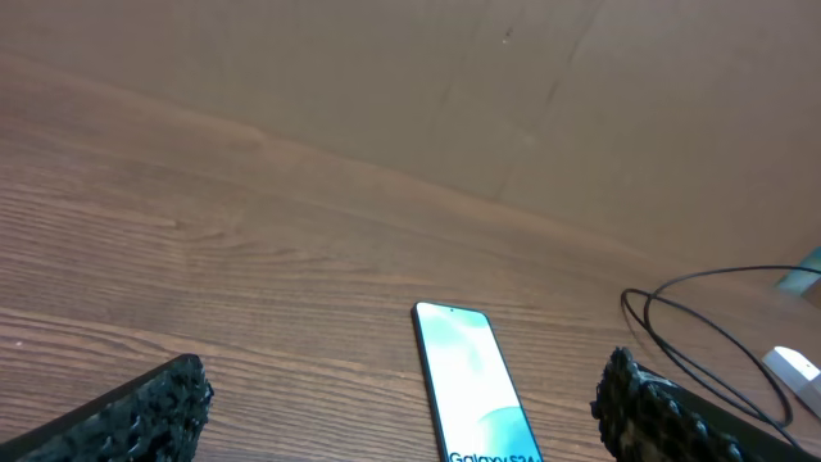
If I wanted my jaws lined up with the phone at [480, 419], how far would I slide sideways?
right: 49 millimeters
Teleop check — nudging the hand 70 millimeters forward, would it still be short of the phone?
yes
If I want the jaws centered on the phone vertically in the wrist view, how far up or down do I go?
down: 177 millimeters
